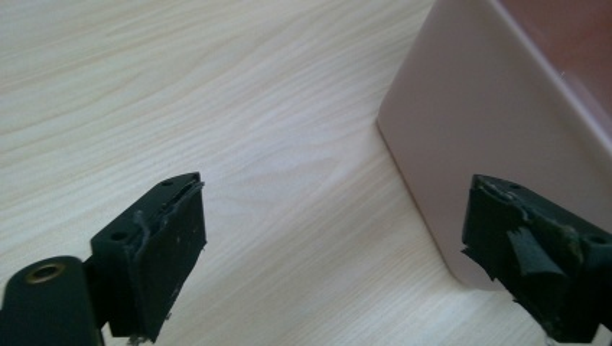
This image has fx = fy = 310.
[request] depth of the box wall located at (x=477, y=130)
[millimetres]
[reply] 146 mm
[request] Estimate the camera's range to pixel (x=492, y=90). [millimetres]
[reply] 127 mm
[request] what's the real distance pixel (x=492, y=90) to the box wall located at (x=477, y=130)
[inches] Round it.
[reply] 1 in
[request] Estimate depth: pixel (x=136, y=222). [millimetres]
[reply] 68 mm
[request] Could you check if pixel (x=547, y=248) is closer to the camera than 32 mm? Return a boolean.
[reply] false
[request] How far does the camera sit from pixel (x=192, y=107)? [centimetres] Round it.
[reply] 23 cm
